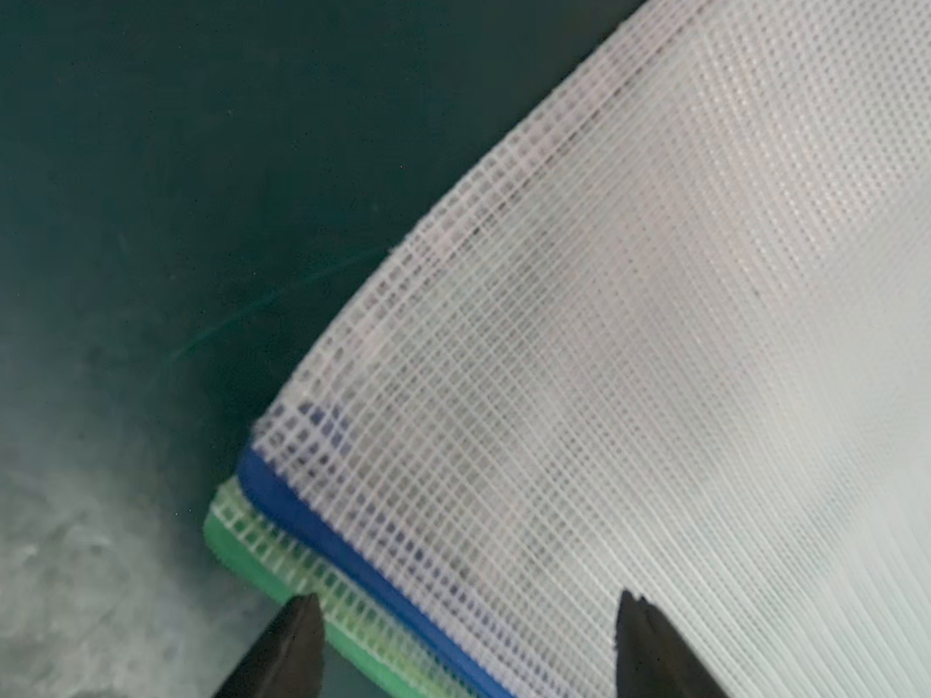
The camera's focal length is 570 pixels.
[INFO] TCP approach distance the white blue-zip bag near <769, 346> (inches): 2.3
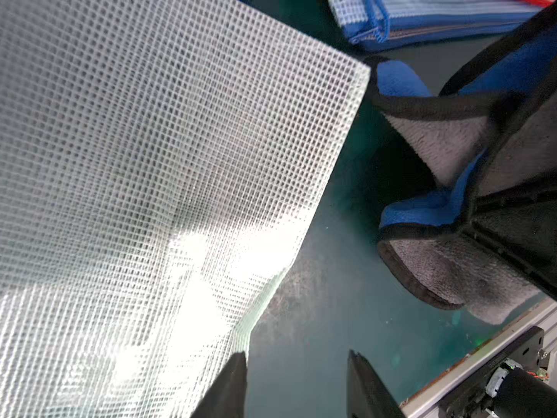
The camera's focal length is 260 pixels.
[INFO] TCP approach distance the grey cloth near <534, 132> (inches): 1.6
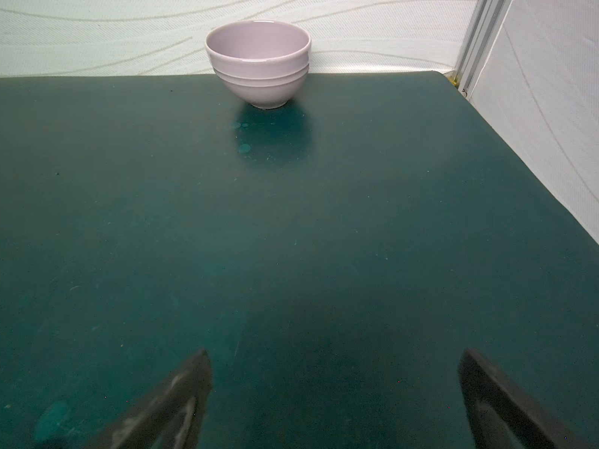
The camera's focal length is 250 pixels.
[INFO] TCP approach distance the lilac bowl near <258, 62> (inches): 10.1
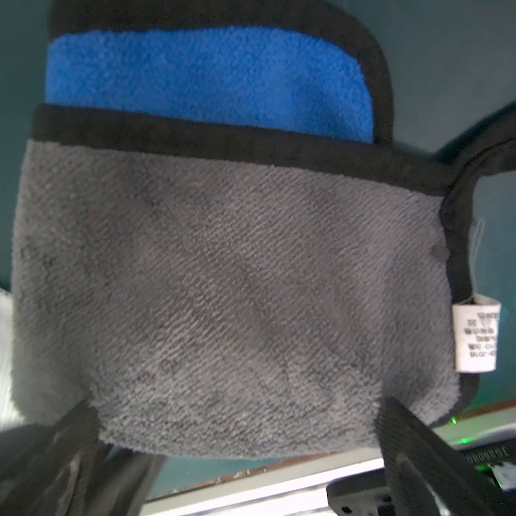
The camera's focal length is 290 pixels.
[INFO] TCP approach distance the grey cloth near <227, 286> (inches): 0.8
